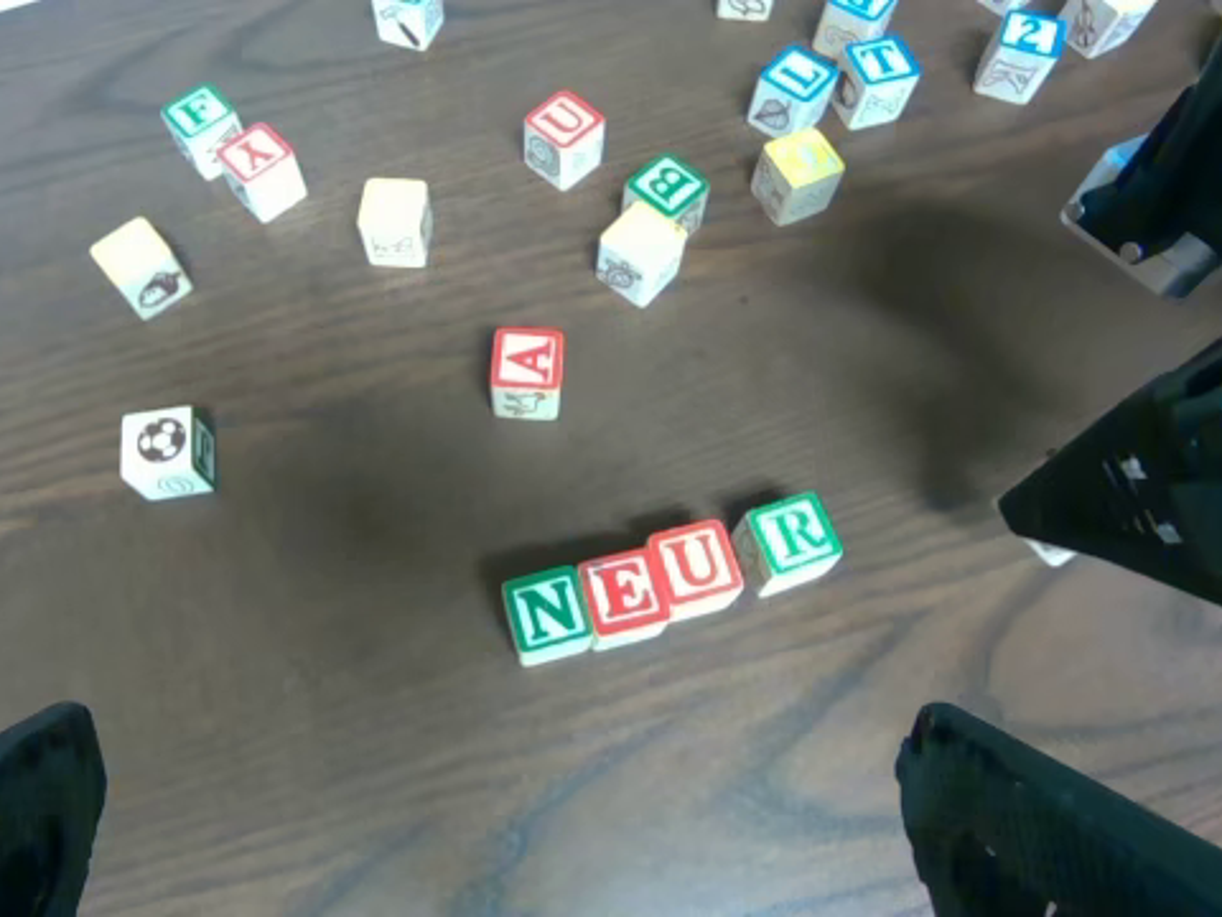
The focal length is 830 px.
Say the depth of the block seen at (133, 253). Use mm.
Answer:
389
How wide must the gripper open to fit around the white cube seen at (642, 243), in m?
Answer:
0.038
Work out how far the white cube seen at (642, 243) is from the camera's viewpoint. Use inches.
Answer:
14.9
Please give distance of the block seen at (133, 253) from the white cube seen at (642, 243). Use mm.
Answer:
239
